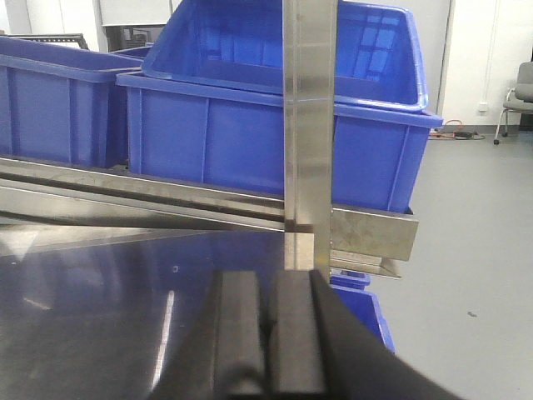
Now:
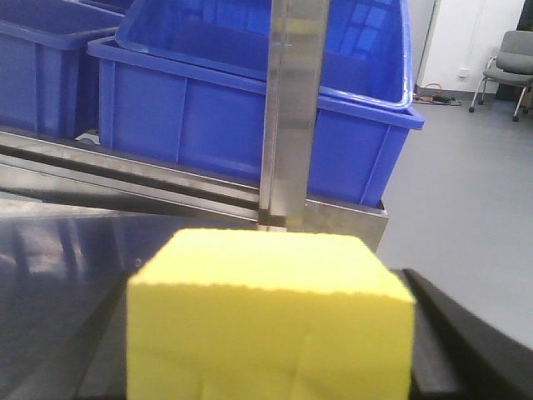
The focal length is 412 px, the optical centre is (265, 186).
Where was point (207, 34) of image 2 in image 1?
[226, 70]
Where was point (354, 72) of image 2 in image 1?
[369, 92]
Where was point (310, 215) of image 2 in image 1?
[337, 223]
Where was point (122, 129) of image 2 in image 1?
[149, 154]
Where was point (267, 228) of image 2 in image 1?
[295, 235]
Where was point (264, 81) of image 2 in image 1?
[282, 94]
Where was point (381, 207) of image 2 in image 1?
[410, 213]
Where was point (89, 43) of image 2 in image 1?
[118, 75]
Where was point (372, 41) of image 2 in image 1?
[384, 62]
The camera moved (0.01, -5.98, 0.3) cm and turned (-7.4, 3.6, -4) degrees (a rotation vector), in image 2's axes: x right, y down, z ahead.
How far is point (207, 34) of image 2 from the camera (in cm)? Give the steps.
In image 1: (226, 70)
Lens distortion: small
Without the rotation = (226, 70) rotated by (7.4, -3.6, 4) degrees = (208, 5)
Parallax in y = 5 - 34 = -29 px
Pixels from centre = 5 - 186 = -181 px
Depth = (focal length * move down - pixels from centre * move ahead) / parallax = (412 * (-5.98) - (-181) * 0.3) / (-29) = (-2463.76 - (-54.3)) / (-29) = -2409.46 / (-29) = 83.1 cm
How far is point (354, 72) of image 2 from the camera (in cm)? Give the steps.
In image 1: (369, 92)
Lens distortion: small
Without the rotation = (369, 92) rotated by (7.4, -3.6, 4) degrees = (353, 43)
Parallax in y = 43 - 72 = -29 px
Pixels from centre = 43 - 186 = -143 px
Depth = (focal length * move down - pixels from centre * move ahead) / parallax = (412 * (-5.98) - (-143) * 0.3) / (-29) = (-2463.76 - (-42.9)) / (-29) = -2420.86 / (-29) = 83.5 cm
